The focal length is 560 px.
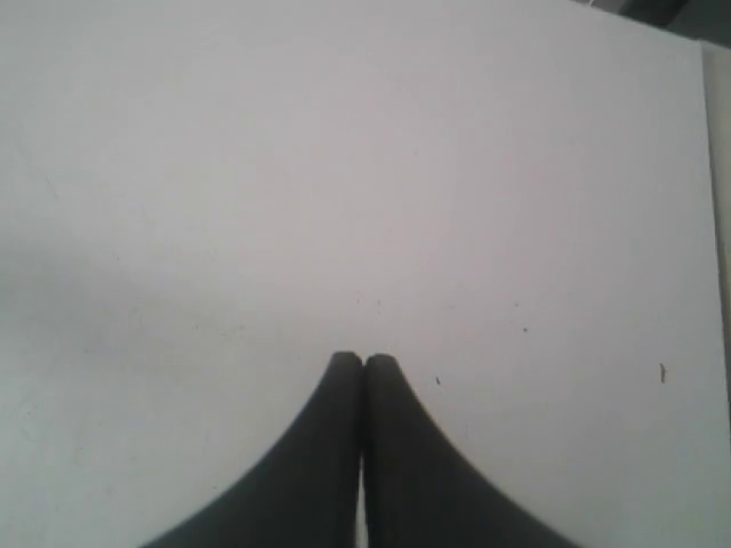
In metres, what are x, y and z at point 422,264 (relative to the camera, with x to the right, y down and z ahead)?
(0.043, 0.011, 0.420)

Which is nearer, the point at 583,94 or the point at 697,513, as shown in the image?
the point at 697,513

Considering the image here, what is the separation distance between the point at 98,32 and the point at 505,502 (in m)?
0.501

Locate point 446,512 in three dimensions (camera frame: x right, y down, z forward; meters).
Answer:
(0.009, 0.030, 0.066)

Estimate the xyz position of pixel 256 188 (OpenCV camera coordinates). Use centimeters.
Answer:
(-8.1, -4.6, 42.4)

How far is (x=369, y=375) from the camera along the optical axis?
106 mm

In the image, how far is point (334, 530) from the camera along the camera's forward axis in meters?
0.060

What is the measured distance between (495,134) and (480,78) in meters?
0.061

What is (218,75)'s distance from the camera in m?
0.464

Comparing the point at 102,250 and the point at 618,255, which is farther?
the point at 618,255

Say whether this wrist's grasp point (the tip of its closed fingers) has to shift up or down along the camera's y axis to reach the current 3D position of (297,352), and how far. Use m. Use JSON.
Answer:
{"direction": "down", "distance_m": 0.037}

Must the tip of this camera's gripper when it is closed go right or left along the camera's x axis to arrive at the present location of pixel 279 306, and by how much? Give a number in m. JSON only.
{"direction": "left", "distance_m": 0.058}

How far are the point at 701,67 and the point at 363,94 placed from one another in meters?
0.352

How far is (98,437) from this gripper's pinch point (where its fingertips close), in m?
0.277

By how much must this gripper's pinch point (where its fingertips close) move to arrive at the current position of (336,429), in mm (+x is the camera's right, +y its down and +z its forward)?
(-4, -4, -34)

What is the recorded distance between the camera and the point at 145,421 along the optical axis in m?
0.343

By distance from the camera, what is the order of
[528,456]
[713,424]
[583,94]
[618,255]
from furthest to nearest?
[583,94]
[618,255]
[713,424]
[528,456]

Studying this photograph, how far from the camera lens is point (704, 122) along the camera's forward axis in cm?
53.5

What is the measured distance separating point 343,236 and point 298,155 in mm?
78

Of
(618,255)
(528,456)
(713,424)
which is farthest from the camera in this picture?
(618,255)

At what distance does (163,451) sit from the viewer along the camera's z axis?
33.8 cm

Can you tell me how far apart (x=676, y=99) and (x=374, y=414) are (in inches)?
22.20

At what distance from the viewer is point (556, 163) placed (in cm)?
48.3

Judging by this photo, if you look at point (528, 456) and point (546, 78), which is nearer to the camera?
point (528, 456)

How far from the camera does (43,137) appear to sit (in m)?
0.413

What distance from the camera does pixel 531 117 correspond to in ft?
1.644

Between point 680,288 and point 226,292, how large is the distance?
350 millimetres
